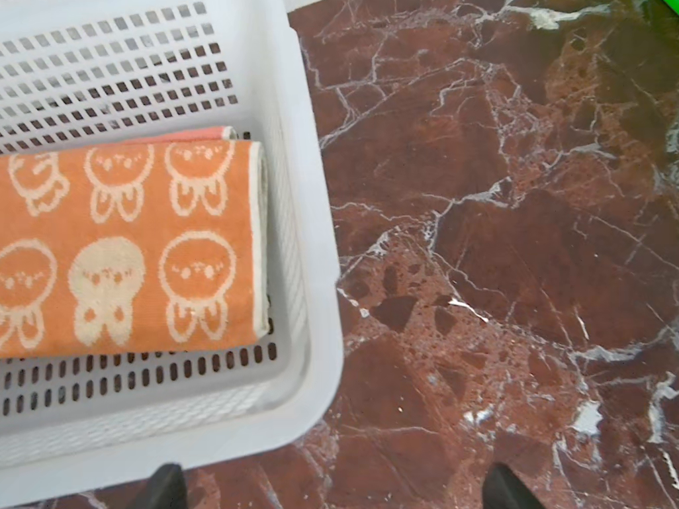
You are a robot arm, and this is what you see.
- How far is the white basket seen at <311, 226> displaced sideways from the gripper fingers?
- Left: 9 mm.
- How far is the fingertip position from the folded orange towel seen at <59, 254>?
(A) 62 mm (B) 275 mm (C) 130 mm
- B
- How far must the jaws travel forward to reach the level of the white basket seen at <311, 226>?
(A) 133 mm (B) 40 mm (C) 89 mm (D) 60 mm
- A
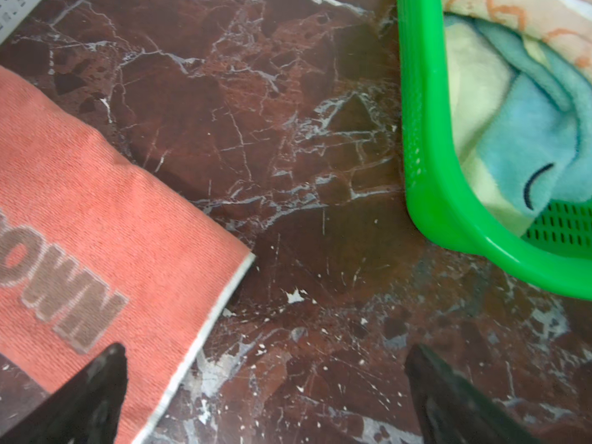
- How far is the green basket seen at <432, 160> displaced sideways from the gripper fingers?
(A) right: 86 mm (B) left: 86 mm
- A
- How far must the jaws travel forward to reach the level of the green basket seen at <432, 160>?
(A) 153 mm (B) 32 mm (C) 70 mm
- C
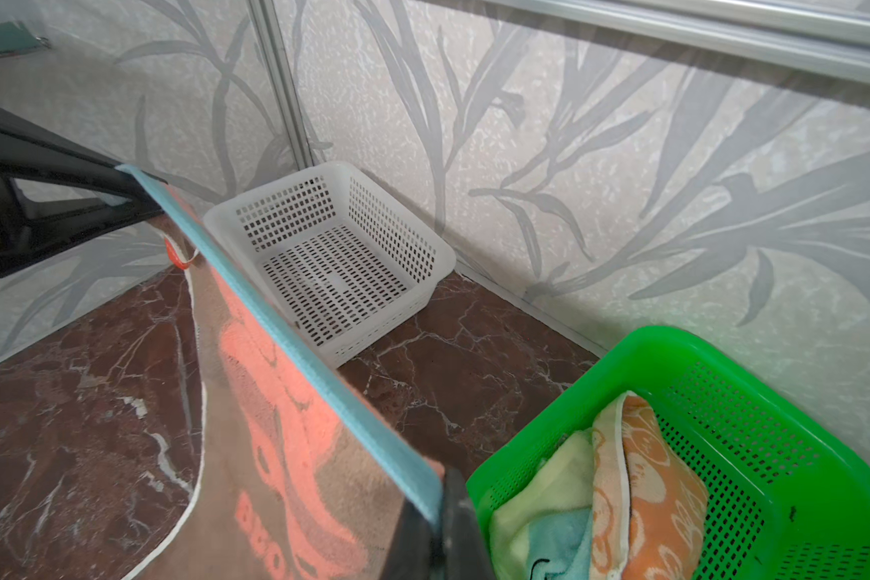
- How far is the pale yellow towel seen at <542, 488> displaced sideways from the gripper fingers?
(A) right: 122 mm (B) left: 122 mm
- A
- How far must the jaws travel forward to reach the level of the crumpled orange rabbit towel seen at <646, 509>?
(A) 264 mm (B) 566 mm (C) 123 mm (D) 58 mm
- C
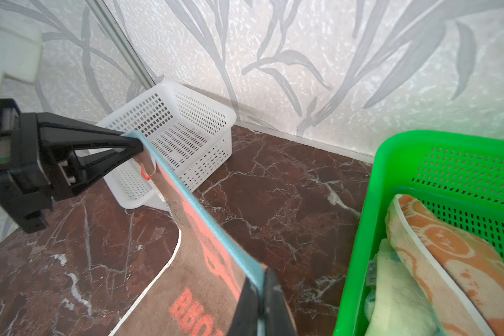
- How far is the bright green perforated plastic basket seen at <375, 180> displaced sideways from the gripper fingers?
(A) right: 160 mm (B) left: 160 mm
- A
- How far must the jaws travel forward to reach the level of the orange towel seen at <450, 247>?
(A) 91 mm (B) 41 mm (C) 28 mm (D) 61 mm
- A
